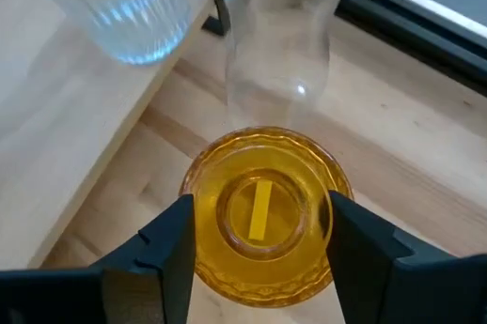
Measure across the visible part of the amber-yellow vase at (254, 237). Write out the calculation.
Actual size ≈ 7.0 cm
Edge pixels: (239, 302), (281, 129)
Size in pixels = sqrt((281 - 239)^2 + (302 - 129)^2) = 178 px
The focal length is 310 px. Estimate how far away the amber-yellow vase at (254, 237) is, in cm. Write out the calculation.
Depth = focal length * actual size / size in pixels = 310 * 7.0 / 178 = 12.2 cm
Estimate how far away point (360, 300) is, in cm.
7.3
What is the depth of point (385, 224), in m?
0.077
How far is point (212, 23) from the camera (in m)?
0.222
